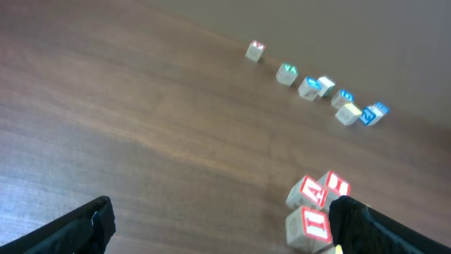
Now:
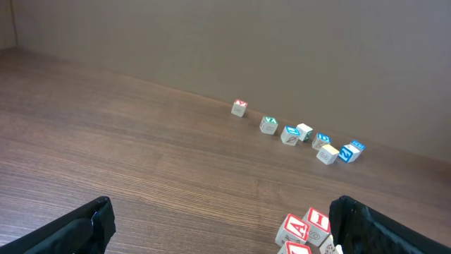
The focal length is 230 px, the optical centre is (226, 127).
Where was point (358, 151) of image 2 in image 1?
[381, 114]
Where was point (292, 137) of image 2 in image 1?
[311, 90]
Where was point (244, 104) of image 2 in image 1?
[262, 47]
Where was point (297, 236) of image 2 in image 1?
[313, 201]
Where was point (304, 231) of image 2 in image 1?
[321, 196]
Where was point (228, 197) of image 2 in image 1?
[237, 151]
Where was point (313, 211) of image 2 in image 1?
[332, 175]
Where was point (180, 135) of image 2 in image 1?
[186, 75]
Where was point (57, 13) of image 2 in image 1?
out of view
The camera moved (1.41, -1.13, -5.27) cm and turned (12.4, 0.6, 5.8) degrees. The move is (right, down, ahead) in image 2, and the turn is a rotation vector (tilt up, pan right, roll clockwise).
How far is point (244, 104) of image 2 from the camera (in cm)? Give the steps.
Match in image 1: (262, 47)
Lens distortion: small
With the camera's turn undone = (262, 47) rotated by (-12.4, -0.6, -5.8) degrees = (252, 97)
Shift in x = 252 - 244 = 8 px, too small to triangulate
Estimated depth ≈ 57.2 cm
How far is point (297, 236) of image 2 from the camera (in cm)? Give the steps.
Match in image 1: (313, 201)
Lens distortion: small
With the camera's turn undone = (313, 201) rotated by (-12.4, -0.6, -5.8) degrees = (329, 250)
Shift in x = 329 - 297 = 32 px
Pixels from centre = 329 - 226 = 103 px
Depth = (focal length * move right - pixels from centre * move ahead) / shift = (230 * 1.41 - 103 * (-5.27)) / 32 = (324.3 - (-542.81)) / 32 = 867.11 / 32 = 27.1 cm
